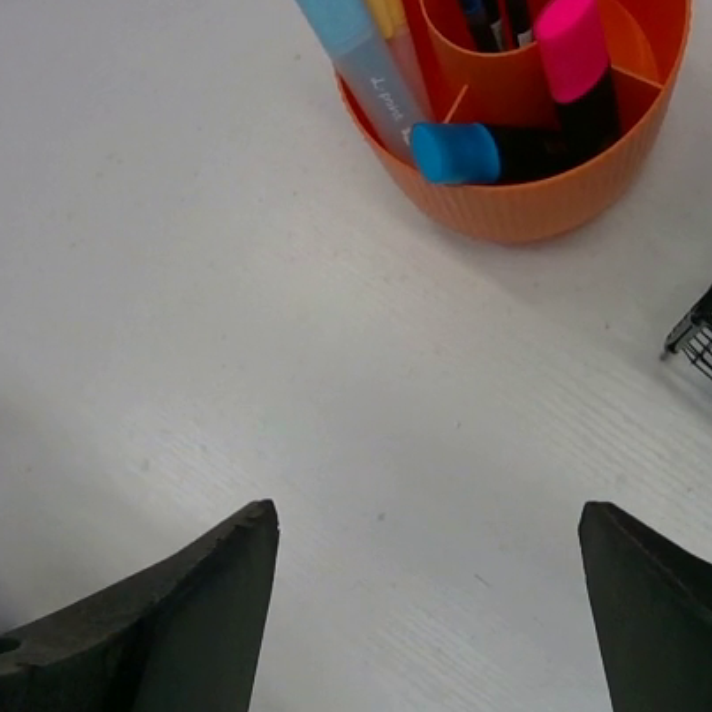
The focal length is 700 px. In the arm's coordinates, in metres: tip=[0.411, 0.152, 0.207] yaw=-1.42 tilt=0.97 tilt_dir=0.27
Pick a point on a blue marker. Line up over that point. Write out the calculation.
Blue marker: at (334, 9)
Spot straight below the gripper: (506, 503)
Gap right in the image ≈ -0.054 m
Gap up in the image ≈ 0.198 m
Image right, in the arm's axes = (cos(yaw), sin(yaw)) = (cos(-1.42), sin(-1.42)) = (0.150, -0.989)
Image up, in the arm's axes = (-sin(yaw), cos(yaw)) = (0.989, 0.150)
Move = gap right × image right + gap up × image up = -0.054 × (0.150, -0.989) + 0.198 × (0.989, 0.150) = (0.188, 0.083) m
Target = tip + move = (0.411, 0.152) + (0.188, 0.083) = (0.599, 0.235) m
Distance to move = √(0.188² + 0.083²) = 0.206 m
Lined up before moving (within 0.02 m)? 0.206 ≥ 0.02, so no
